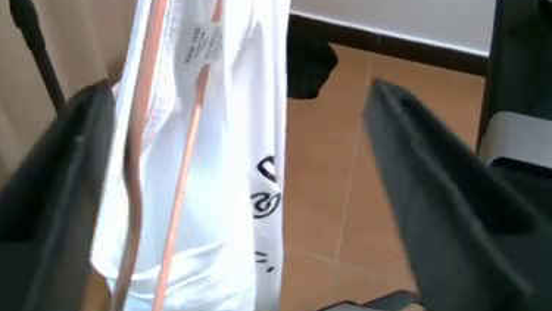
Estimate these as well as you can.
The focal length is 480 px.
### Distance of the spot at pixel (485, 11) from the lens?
Roughly 1585 mm

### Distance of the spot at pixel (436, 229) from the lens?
Roughly 137 mm

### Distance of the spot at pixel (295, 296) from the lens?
Roughly 1262 mm

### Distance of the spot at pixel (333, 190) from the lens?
Roughly 1450 mm

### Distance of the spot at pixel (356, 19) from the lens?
Roughly 1736 mm

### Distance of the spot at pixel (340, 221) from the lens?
Roughly 1395 mm

